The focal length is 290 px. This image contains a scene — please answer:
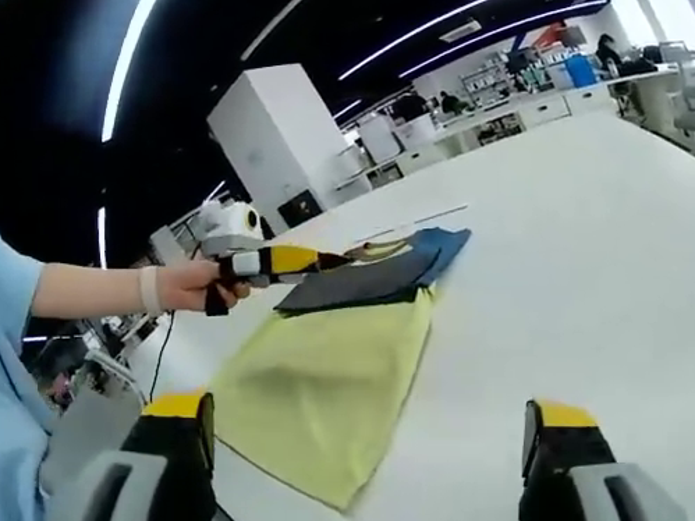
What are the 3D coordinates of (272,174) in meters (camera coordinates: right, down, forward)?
(-0.837, -0.944, 3.079)

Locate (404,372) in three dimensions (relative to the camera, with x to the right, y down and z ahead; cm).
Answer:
(4.8, 9.7, 23.7)

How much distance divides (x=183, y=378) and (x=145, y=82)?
10.588 ft

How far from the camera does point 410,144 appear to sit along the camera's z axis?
7.708 feet

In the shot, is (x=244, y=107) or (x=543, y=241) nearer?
(x=543, y=241)

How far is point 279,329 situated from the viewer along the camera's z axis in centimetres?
47.0

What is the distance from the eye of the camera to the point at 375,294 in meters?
0.383

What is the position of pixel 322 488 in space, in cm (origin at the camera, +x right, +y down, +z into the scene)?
(-2.1, 16.4, 16.5)

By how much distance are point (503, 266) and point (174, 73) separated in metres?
3.502

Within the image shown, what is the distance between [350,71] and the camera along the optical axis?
4312 mm

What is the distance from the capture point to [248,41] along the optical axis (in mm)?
2418

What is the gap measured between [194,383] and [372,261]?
1.313ft

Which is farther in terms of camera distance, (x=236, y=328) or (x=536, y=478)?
(x=236, y=328)

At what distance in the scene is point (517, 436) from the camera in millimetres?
129

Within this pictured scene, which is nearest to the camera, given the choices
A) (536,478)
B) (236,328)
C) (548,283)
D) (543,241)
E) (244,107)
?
(536,478)

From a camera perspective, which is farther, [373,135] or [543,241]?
[373,135]

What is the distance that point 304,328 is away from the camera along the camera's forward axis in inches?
16.81

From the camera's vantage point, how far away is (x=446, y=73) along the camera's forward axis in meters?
5.205

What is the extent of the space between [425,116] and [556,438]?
267.6cm

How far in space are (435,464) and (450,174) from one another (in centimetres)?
80.5

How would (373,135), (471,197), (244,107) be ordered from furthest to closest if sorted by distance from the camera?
(244,107), (373,135), (471,197)

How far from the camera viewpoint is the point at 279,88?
2.848 metres

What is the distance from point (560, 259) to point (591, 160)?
316 mm
